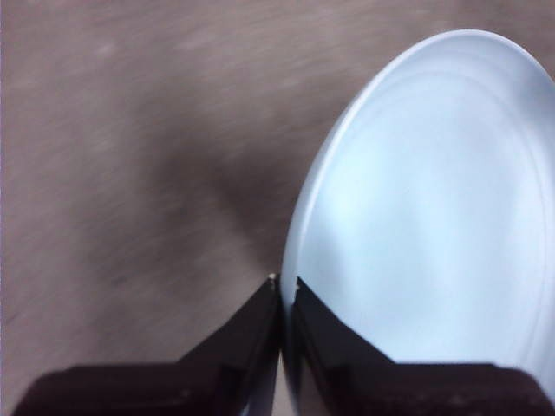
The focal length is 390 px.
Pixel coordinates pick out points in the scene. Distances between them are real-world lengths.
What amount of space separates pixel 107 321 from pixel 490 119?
27.5cm

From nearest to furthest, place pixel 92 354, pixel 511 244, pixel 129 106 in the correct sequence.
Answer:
pixel 511 244 < pixel 92 354 < pixel 129 106

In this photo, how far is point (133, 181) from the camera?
314mm

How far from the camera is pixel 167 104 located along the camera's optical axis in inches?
13.25

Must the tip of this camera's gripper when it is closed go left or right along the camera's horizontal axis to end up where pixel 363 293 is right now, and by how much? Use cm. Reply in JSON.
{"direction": "right", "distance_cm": 3.3}

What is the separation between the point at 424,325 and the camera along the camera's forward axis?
0.183 meters

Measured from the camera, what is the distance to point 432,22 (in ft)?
1.278

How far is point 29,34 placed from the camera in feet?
1.129

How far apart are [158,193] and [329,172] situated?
0.201 m

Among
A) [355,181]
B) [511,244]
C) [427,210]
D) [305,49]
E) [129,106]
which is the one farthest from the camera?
[305,49]

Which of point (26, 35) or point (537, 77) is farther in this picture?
point (26, 35)

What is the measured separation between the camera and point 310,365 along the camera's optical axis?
0.279 ft

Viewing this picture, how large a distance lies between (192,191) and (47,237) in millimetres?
111

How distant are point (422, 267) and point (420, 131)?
0.204ft

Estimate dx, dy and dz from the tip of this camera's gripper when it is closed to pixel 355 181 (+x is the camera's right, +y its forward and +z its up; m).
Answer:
(0.029, 0.026, 0.038)

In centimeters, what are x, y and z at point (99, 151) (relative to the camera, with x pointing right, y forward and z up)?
(-14.9, 31.9, 4.6)

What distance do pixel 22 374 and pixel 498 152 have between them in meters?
0.328

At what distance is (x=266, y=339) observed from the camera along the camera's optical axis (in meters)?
0.094

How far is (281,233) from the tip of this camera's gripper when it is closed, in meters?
0.177

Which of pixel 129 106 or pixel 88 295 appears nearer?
pixel 88 295

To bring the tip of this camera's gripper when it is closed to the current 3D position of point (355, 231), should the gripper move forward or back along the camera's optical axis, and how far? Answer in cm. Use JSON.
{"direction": "forward", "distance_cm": 2.8}

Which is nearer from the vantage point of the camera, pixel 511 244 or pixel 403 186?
pixel 403 186

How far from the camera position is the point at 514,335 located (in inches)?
8.38

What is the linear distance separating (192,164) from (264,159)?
58 mm

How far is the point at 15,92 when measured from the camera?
328 millimetres

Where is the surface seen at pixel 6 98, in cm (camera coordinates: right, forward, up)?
(-22.9, 32.5, 9.1)

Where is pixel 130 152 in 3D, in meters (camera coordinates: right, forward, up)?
(-0.125, 0.321, 0.045)
